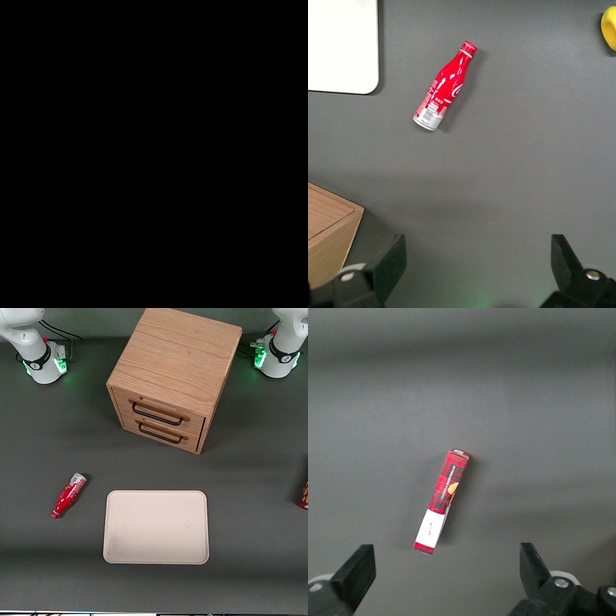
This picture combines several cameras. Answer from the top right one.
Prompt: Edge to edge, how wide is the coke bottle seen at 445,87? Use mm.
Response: ~51 millimeters

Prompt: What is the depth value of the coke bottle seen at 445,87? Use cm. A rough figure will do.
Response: ~48 centimeters

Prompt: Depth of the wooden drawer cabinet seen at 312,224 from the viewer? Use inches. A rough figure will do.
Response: ~18 inches

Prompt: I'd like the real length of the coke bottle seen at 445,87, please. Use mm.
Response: ~190 millimeters

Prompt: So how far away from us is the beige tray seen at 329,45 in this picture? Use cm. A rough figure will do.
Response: ~52 centimeters

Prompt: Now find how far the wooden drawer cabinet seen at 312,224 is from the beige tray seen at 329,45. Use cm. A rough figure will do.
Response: ~37 centimeters

